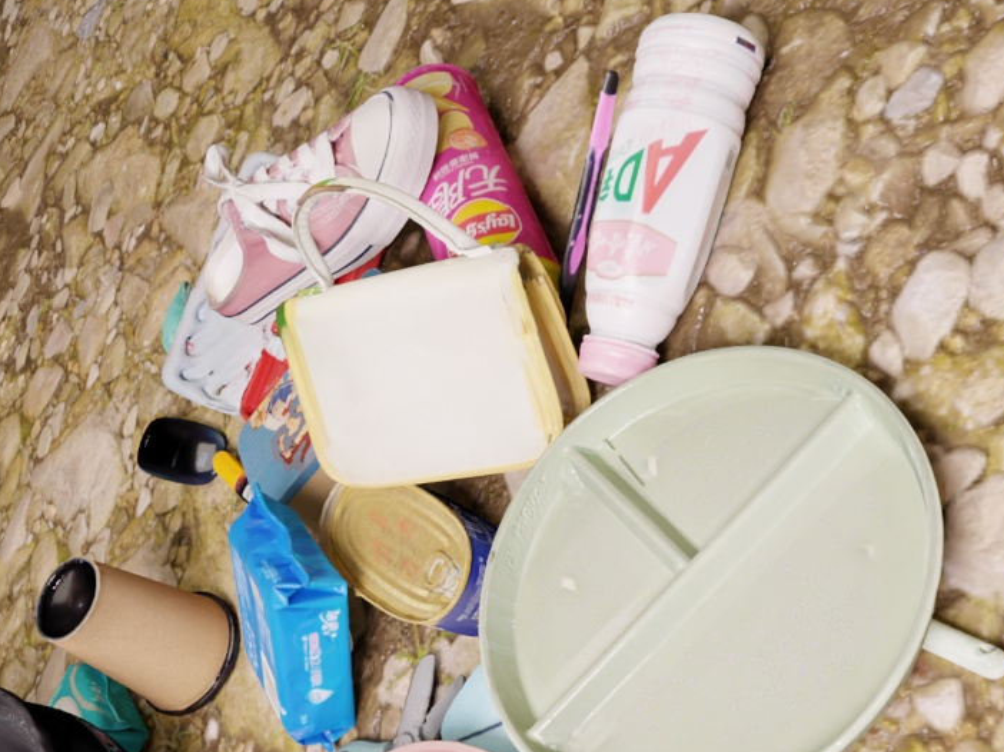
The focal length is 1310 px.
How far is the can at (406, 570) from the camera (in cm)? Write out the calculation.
Opposite edges: (318, 531), (495, 531)
True size parallel to the image plane ≈ 10.5 cm
Size in the image = 495 - 318 = 177 px
Distance = focal length × true size / size in the image = 1310 × 10.5 / 177 = 77.7 cm
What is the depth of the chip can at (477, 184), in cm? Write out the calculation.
Opposite edges: (451, 64), (550, 278)
True size parallel to the image plane ≈ 15.0 cm
Size in the image = √((550 - 451)² + (278 - 64)²) = 236 px
Distance = focal length × true size / size in the image = 1310 × 15.0 / 236 = 83.3 cm
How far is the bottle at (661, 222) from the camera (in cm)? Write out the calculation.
Opposite edges: (713, 15), (607, 385)
True size parallel to the image plane ≈ 20.7 cm
Size in the image = √((713 - 607)² + (385 - 15)²) = 385 px
Distance = focal length × true size / size in the image = 1310 × 20.7 / 385 = 70.4 cm
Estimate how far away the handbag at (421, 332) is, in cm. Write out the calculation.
Opposite edges: (280, 336), (570, 336)
True size parallel to the image plane ≈ 16.4 cm
Size in the image = 570 - 280 = 290 px
Distance = focal length × true size / size in the image = 1310 × 16.4 / 290 = 74.1 cm
